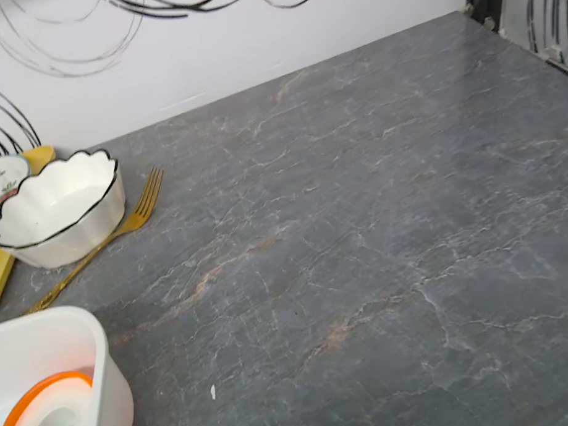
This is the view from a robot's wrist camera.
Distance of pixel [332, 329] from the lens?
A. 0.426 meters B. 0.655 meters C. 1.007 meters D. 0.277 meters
D. 0.277 meters
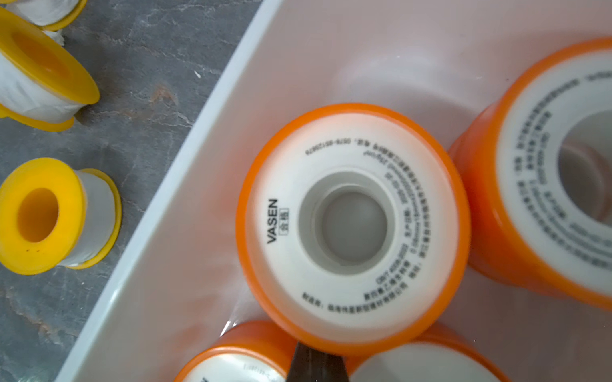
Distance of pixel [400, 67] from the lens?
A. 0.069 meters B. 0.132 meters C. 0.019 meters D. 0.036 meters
B. 0.132 meters
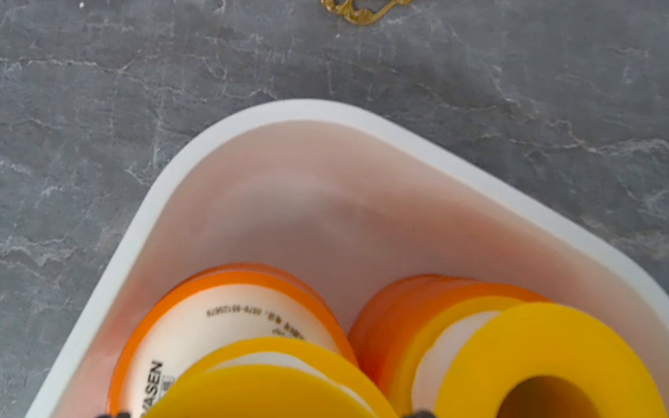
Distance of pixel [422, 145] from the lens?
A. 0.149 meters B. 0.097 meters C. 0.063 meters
A. 0.149 meters
